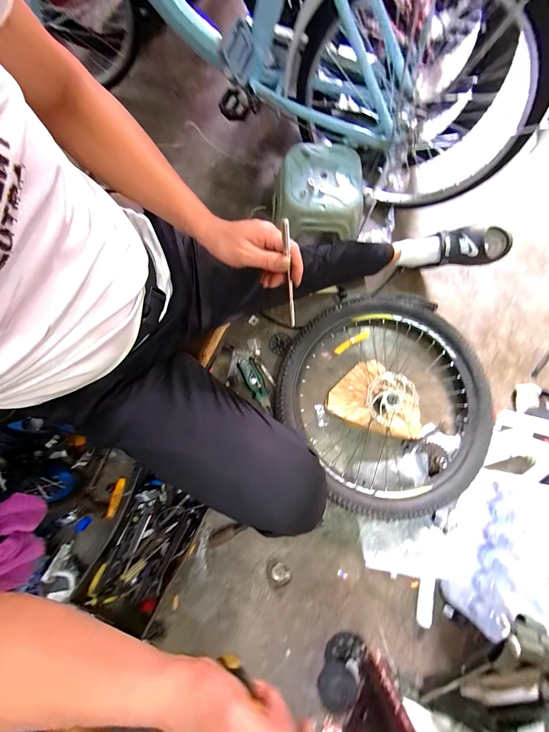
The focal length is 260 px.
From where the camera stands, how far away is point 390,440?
0.844 m

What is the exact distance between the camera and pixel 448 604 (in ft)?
2.422

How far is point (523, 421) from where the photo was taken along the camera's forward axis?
836 millimetres

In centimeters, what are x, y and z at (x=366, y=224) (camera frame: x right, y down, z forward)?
(34.1, -52.3, 97.3)

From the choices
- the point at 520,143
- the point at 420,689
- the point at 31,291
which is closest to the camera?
the point at 31,291

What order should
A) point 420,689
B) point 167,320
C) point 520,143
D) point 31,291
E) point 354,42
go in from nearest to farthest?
point 31,291, point 167,320, point 354,42, point 520,143, point 420,689

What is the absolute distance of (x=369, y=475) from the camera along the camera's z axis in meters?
0.778

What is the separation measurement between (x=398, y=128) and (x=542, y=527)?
3.306 ft

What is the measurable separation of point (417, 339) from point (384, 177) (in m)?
0.490

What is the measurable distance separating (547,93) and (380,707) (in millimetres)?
1374

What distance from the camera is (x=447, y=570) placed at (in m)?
0.702

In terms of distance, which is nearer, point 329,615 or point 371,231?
point 329,615

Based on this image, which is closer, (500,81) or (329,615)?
(500,81)

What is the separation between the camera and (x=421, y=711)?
68.4 centimetres

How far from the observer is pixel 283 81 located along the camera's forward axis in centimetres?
70.2

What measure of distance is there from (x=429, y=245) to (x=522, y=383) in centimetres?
57.0

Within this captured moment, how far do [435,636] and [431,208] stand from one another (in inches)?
51.80

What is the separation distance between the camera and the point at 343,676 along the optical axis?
698mm

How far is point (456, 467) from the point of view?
2.592ft

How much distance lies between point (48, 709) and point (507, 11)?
1068mm

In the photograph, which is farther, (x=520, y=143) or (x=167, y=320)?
(x=520, y=143)

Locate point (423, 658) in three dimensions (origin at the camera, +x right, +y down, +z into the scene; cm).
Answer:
(41.3, 81.2, 72.9)

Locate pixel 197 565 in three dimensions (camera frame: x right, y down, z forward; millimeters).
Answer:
(-222, 578, 762)
